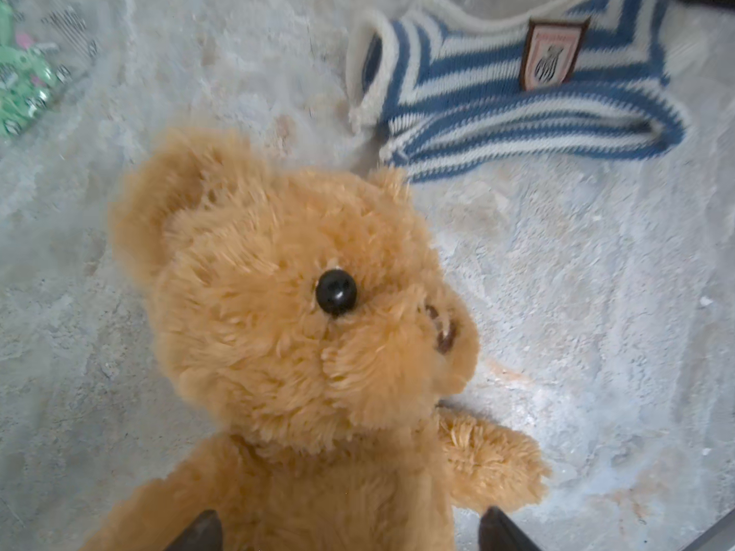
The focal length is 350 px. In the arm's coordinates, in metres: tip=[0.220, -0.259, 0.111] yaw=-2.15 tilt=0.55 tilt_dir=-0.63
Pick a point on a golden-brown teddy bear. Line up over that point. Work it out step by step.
Golden-brown teddy bear: at (316, 335)
Where the gripper would land: (339, 439)
Gap right in the picture ≈ -0.009 m
Gap up in the picture ≈ 0.049 m
Picture right, in the arm's axes = (cos(yaw), sin(yaw)) = (cos(-2.15), sin(-2.15)) = (-0.547, -0.837)
Picture up, in the arm's axes = (-sin(yaw), cos(yaw)) = (0.837, -0.547)
Move = gap right × picture right + gap up × picture up = -0.009 × (-0.547, -0.837) + 0.049 × (0.837, -0.547) = (0.046, -0.019) m
Goal = tip + move = (0.220, -0.259) + (0.046, -0.019) = (0.266, -0.278) m
Length of the move = √(0.046² + (-0.019)²) = 0.050 m
Lined up to begin with (within 0.02 m)? 0.050 ≥ 0.02, so no
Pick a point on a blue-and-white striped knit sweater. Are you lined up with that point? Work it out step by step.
Blue-and-white striped knit sweater: at (430, 66)
Where the gripper would land: (339, 439)
Gap right in the picture ≈ 0.047 m
Gap up in the picture ≈ 0.184 m
Picture right, in the arm's axes = (cos(yaw), sin(yaw)) = (cos(-2.15), sin(-2.15)) = (-0.547, -0.837)
Picture up, in the arm's axes = (-sin(yaw), cos(yaw)) = (0.837, -0.547)
Move = gap right × picture right + gap up × picture up = 0.047 × (-0.547, -0.837) + 0.184 × (0.837, -0.547) = (0.128, -0.140) m
Goal = tip + move = (0.220, -0.259) + (0.128, -0.140) = (0.348, -0.399) m
Length of the move = √(0.128² + (-0.140)²) = 0.190 m
Lined up (within 0.02 m)? 0.190 ≥ 0.02, so no
